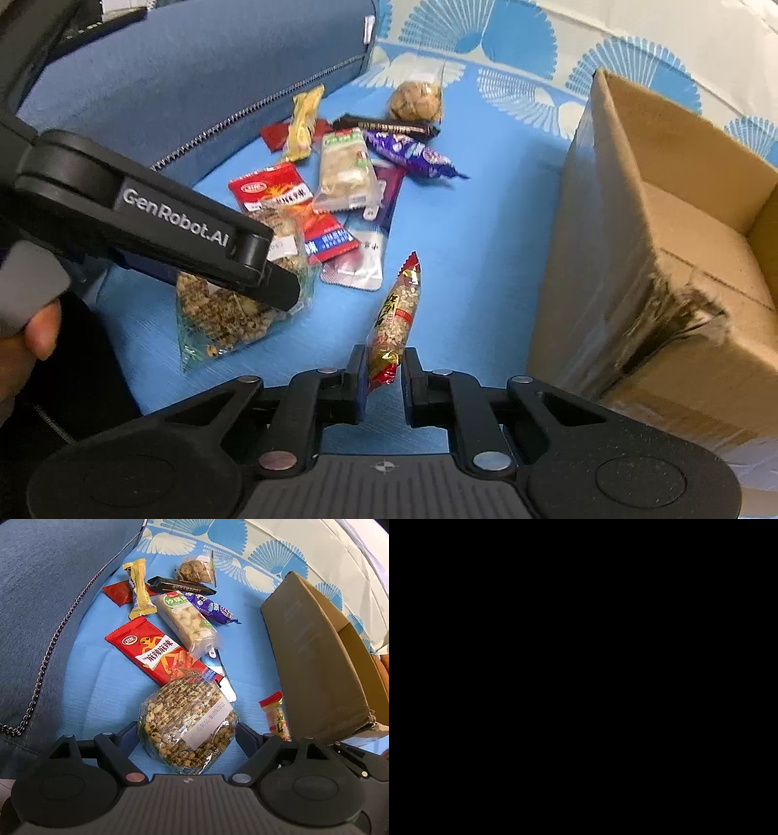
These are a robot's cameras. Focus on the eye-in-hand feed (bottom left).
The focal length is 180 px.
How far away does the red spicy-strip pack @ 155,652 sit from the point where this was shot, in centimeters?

Roughly 21 centimeters

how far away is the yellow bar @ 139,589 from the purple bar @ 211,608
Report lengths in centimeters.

Roughly 12 centimeters

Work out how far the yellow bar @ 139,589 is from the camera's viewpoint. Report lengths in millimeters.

Roughly 232 millimeters

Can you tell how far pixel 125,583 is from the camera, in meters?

Roughly 0.25 meters

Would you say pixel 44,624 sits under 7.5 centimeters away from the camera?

No

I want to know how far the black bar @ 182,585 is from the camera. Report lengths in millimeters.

Roughly 282 millimeters

